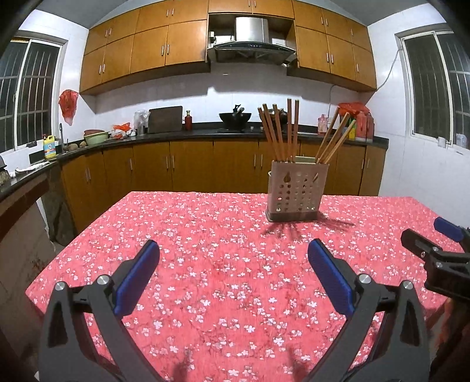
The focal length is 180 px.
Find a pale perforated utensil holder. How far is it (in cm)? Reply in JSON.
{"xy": [294, 191], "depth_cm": 38.8}
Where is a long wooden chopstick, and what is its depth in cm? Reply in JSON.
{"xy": [294, 153], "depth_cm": 34.6}
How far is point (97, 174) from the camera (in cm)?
137.6
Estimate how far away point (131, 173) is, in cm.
152.5
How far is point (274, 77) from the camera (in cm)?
176.1
